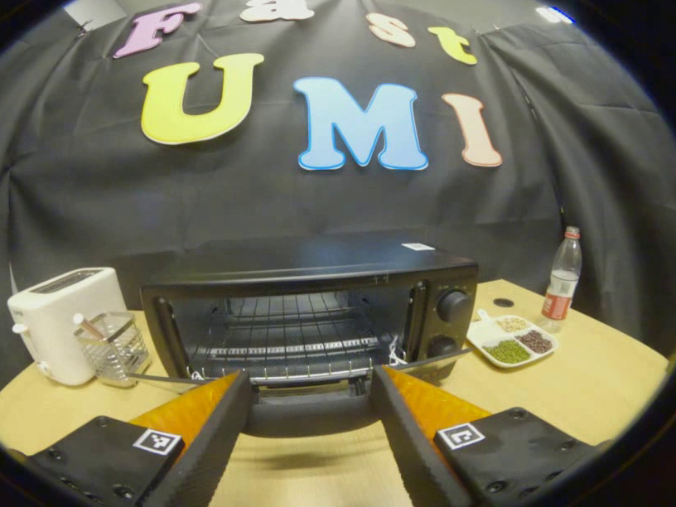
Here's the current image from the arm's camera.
Looking at the black electric oven located at <302, 269> and point <306, 311>, what sits nearer the lens is the black electric oven located at <302, 269>.
The depth at point <326, 79> is 57 cm.
The actual distance between point <182, 226> and the black electric oven located at <302, 269> is close to 43 cm.
Going straight from point <306, 311> to point <297, 108> covers 54 cm.
The distance between the lens and point <300, 193> is 59 cm.
Of point <379, 116> and point <182, 226>, the one farther from the camera is point <379, 116>.
distance from point <277, 195> to point <379, 116> is roughly 37 cm
The distance separating point <300, 193> and point <326, 79> is roughly 38 cm.
